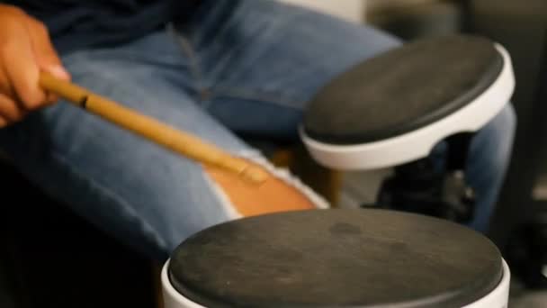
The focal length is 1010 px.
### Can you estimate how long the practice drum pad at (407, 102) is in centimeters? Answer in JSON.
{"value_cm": 20.5}

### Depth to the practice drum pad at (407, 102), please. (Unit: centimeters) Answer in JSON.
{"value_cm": 93.1}

